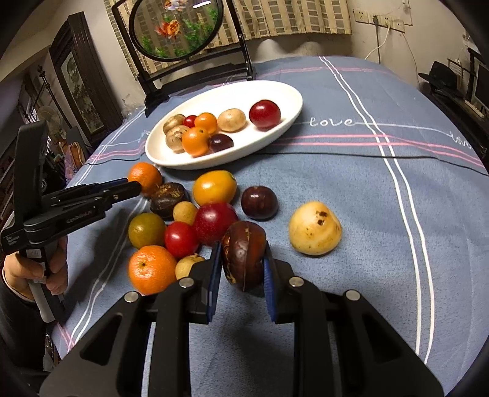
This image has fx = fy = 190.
The 3D distance between the dark brown chestnut-like fruit at 243,253 and the pale yellow fruit at 314,227 comes to 5 cm.
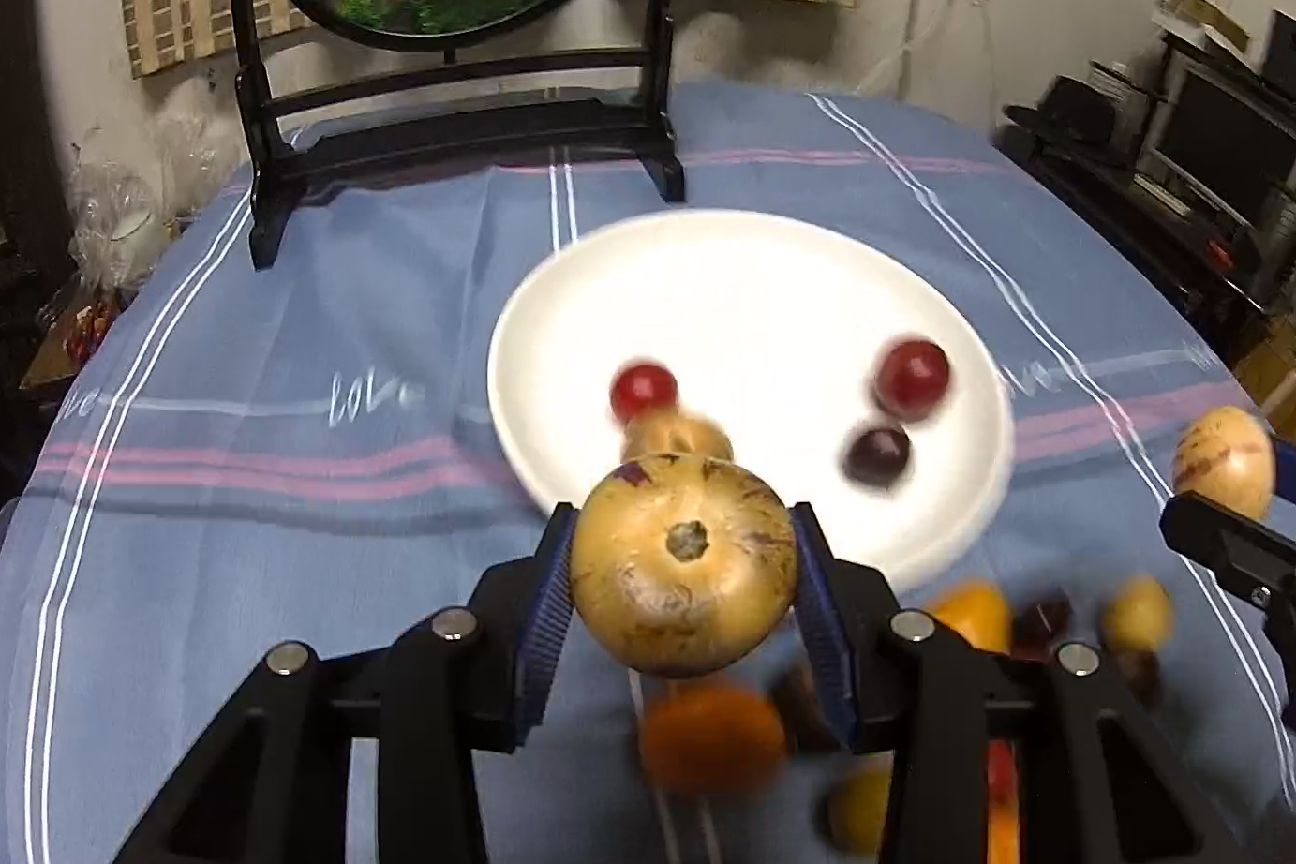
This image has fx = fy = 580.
The 3D distance between the yellow-brown speckled fruit at 680,567 and the blue striped tablecloth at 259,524 comes to 22 cm.
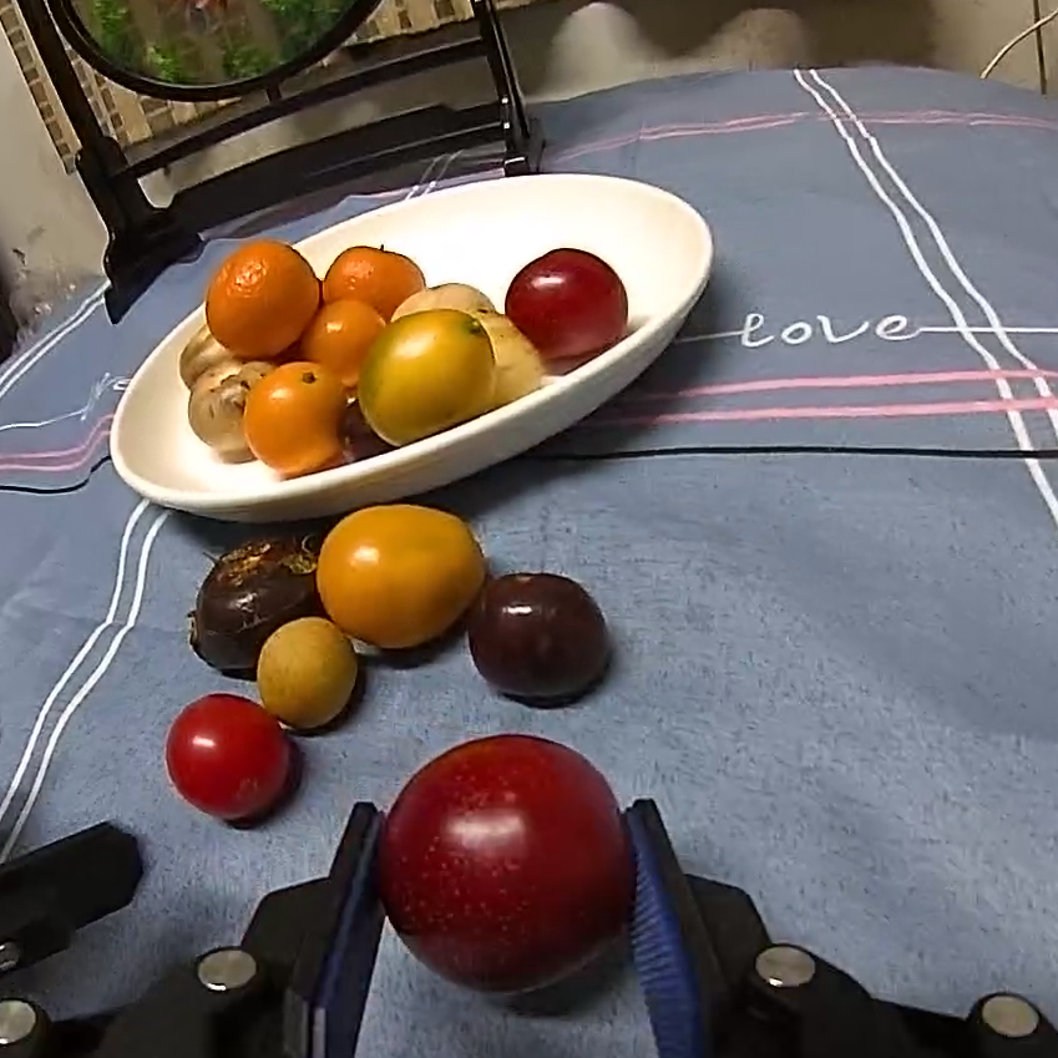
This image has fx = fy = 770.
The 3D distance between the orange fruit at 399,575 and the dark purple plum at 536,637 comes to 4 cm.
